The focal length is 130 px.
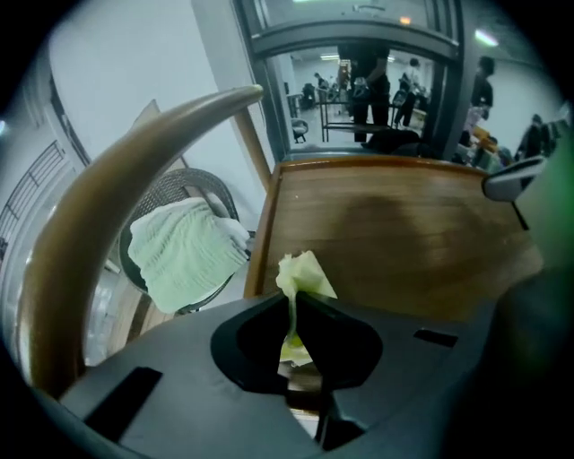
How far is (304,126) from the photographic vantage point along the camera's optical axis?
114.2cm

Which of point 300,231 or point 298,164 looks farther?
point 298,164

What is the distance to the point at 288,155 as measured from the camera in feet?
2.512

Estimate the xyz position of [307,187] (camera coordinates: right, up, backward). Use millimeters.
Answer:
(25, 57, -188)

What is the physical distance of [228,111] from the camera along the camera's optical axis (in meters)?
0.092

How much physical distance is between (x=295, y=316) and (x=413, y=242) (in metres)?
0.141

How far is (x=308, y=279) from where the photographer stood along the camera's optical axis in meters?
0.109

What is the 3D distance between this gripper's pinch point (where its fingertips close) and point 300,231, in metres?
0.064

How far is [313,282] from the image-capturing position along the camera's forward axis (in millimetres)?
110

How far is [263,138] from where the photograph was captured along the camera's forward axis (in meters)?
0.557

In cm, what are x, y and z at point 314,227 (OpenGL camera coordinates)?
(2.8, 0.0, -15.1)

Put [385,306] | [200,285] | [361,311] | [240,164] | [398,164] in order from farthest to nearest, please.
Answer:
[240,164]
[200,285]
[398,164]
[385,306]
[361,311]

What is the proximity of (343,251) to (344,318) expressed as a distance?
0.080 m

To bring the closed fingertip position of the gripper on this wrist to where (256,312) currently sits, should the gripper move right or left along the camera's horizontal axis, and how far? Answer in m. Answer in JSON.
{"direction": "left", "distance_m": 0.025}

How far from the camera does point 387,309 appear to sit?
0.091 metres

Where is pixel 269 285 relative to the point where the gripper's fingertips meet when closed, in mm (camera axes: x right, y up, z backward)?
(-27, -3, -14)

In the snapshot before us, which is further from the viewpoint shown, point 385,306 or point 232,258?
point 232,258

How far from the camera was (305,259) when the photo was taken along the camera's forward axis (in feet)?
0.380

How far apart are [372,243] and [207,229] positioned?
0.398 meters

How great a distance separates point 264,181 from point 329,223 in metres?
0.117

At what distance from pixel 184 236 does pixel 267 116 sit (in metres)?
0.638

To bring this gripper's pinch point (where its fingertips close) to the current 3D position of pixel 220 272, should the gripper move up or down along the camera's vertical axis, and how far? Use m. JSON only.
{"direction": "down", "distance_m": 0.077}

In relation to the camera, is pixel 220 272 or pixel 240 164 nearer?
pixel 220 272

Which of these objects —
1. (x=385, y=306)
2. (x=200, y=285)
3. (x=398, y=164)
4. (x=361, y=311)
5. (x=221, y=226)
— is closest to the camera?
(x=361, y=311)

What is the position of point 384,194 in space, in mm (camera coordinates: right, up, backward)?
(127, 45, -156)

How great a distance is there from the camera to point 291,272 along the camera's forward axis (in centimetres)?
10.8

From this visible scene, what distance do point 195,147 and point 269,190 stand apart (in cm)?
55.7
